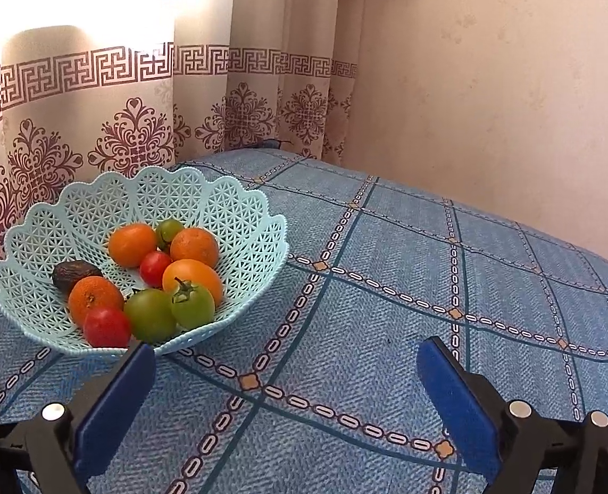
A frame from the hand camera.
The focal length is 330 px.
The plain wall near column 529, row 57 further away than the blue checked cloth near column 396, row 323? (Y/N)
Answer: Y
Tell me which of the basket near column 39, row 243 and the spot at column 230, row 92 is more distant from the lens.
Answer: the spot at column 230, row 92
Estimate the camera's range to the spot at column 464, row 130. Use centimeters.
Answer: about 93.2 cm
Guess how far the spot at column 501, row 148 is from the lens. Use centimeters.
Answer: about 89.9 cm
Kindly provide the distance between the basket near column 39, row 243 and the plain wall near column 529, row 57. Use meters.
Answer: about 1.224 m
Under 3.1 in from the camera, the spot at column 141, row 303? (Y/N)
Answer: N
